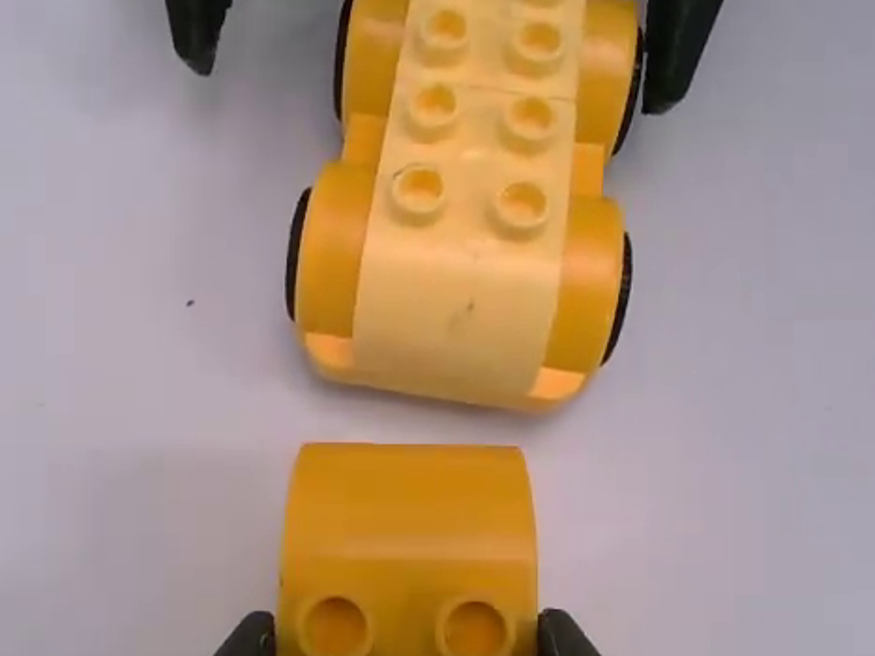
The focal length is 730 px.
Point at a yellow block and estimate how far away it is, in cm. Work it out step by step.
Location: (405, 628)
Edges: (278, 639), (534, 639)
Size in the image = 534 - 278 = 256 px
Real size ~ 3.0 cm
Depth = focal length * real size / size in the image = 730 * 3.0 / 256 = 8.6 cm
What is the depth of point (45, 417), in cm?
14.6
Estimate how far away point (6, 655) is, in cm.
13.3
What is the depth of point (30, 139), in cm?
16.5
